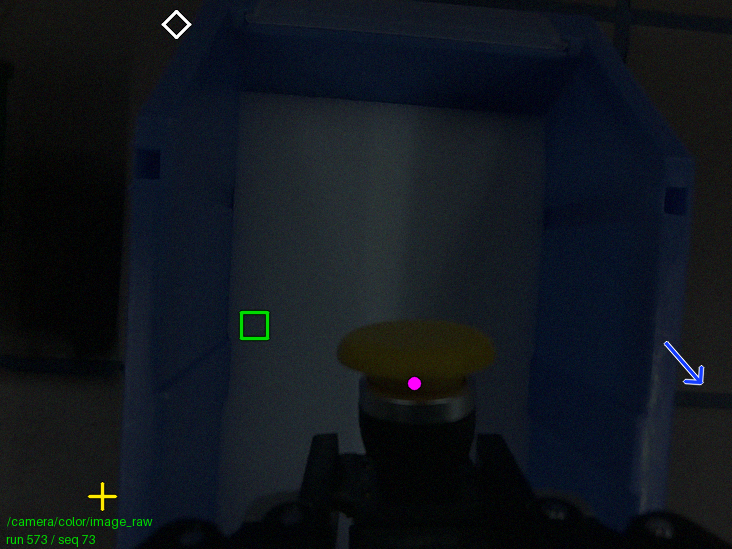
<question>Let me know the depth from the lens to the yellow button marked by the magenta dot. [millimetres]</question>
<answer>139 mm.</answer>
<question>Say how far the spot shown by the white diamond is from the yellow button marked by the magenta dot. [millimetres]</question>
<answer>283 mm.</answer>
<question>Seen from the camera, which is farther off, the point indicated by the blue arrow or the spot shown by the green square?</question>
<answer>The point indicated by the blue arrow.</answer>
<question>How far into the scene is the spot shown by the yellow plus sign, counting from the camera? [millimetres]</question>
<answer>328 mm.</answer>
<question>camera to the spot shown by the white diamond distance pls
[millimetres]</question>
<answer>318 mm.</answer>
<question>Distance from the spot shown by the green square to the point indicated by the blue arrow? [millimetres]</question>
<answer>287 mm.</answer>
